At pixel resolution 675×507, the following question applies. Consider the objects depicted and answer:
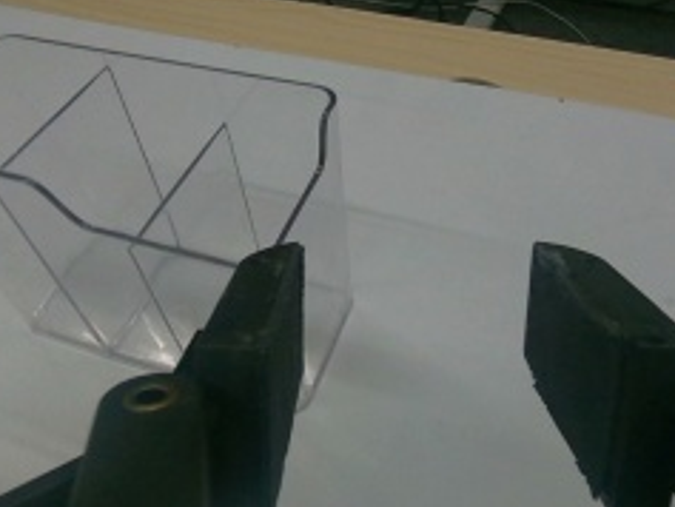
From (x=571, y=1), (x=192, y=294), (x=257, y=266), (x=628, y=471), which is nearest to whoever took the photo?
(x=628, y=471)

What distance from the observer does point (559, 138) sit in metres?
0.315

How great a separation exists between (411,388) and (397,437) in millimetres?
20

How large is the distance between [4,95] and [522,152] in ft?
0.752

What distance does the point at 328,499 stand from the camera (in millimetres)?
207

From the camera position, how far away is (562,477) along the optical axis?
0.674 ft

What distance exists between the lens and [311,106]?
0.193 meters

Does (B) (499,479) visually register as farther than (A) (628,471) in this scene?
Yes

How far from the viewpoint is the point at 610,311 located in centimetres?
7.6

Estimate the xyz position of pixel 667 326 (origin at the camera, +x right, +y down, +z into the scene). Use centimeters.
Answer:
(4.0, 0.9, 7.2)

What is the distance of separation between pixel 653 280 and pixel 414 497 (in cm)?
13.7

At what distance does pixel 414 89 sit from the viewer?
34.9cm

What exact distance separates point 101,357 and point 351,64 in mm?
250

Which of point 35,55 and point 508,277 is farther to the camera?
point 508,277

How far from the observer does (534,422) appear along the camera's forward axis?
21.9cm

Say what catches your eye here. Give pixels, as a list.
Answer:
- clear organizer (129, 215)

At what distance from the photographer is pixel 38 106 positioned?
0.776 ft

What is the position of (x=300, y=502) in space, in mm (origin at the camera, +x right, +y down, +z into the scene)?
(-12, 83, 207)
